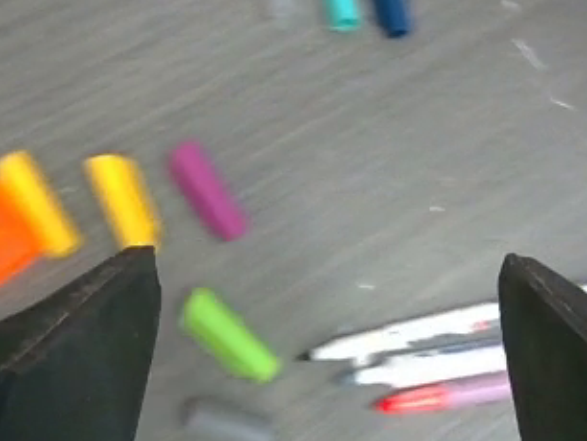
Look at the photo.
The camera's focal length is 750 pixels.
Input: I want to know how far the point at (384,56) is from the camera. Answer in metres.
Output: 0.319 meters
Input: In three-dimensional space, how far apart are the point at (407,294) and the point at (451,278)? Answer in metres.
Output: 0.020 meters
Input: What's the depth to the point at (282,386)? Answer in metres.
Output: 0.289 meters
Input: Given 0.4 meters, is the point at (451,278) nearer the camera than that? Answer yes or no.
Output: yes
Input: The point at (56,246) — depth? Answer in metres.
Output: 0.279 meters
Input: Is the separation between the point at (407,294) and the camera under 0.13 meters? Answer yes or no.
Output: no
